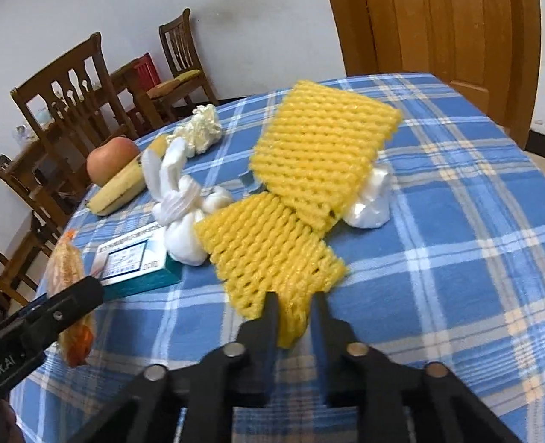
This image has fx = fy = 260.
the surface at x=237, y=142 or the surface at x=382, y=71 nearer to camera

surface at x=237, y=142

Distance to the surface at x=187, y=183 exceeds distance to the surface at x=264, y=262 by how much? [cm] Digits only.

2.5

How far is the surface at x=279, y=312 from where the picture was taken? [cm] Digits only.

11.7

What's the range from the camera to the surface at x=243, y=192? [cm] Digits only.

20.9

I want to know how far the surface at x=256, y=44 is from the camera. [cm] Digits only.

132.5

